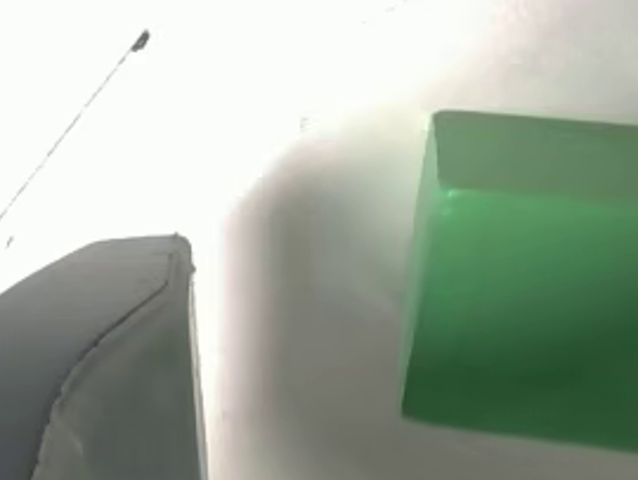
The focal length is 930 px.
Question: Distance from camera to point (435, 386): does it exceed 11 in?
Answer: no

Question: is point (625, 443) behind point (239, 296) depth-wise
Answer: no

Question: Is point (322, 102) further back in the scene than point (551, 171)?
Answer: yes

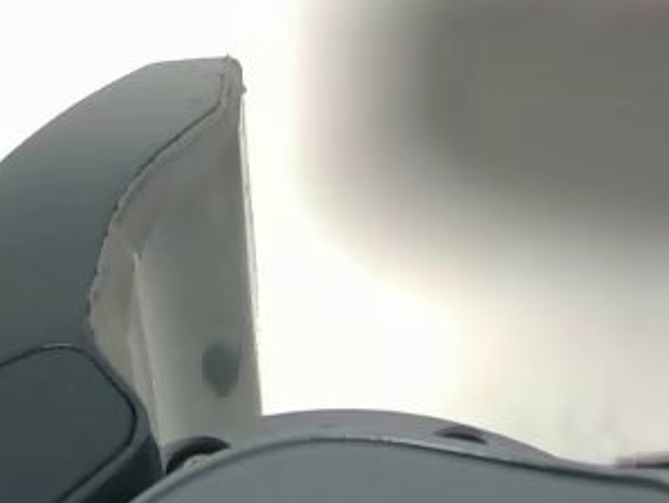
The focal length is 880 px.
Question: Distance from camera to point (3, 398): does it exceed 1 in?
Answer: yes

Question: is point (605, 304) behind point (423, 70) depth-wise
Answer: yes

